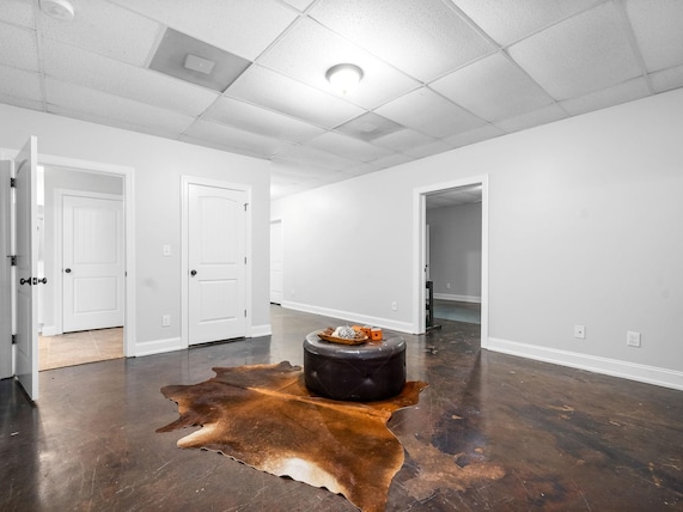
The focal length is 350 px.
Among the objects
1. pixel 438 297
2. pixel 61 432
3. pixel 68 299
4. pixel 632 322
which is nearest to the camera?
pixel 61 432

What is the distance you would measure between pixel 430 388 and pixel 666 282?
2298 millimetres

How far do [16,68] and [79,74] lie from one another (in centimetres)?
44

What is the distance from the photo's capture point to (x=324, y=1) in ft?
6.50

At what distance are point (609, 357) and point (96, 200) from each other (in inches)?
274

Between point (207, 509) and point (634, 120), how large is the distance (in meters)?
4.46

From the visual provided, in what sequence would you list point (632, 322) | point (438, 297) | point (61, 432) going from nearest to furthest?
1. point (61, 432)
2. point (632, 322)
3. point (438, 297)

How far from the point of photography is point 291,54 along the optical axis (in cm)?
248

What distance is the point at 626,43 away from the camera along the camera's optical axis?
2.44 metres

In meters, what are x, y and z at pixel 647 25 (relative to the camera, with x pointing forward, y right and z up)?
(2.28, 1.96, 1.48)

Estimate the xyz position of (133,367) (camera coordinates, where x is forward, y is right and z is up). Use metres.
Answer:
(3.50, -2.15, -1.15)

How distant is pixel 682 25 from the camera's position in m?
2.28

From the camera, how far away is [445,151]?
186 inches

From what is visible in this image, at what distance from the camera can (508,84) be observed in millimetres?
2986

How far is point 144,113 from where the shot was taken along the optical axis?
11.2ft

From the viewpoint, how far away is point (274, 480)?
5.76 feet

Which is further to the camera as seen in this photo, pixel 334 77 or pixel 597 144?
pixel 597 144

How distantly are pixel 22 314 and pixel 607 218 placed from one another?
17.9ft

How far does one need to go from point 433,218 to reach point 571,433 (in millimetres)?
8290

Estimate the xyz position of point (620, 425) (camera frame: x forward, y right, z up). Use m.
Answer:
(2.40, 1.89, -1.15)

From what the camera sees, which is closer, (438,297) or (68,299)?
(68,299)

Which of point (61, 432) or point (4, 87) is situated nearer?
point (61, 432)

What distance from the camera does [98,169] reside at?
12.0 ft
